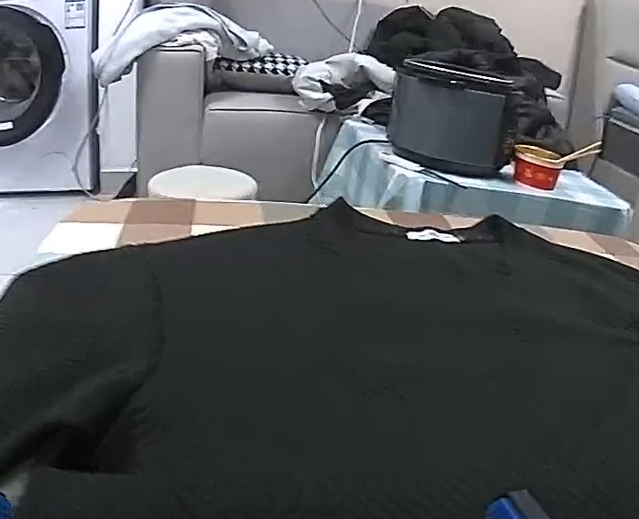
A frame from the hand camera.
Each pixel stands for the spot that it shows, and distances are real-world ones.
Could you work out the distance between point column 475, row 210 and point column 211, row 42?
around 40 inches
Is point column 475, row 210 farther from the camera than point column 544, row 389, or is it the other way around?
point column 475, row 210
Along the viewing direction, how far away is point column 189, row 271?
around 17 inches
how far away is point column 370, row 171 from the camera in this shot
around 51 inches
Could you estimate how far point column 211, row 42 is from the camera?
around 66 inches
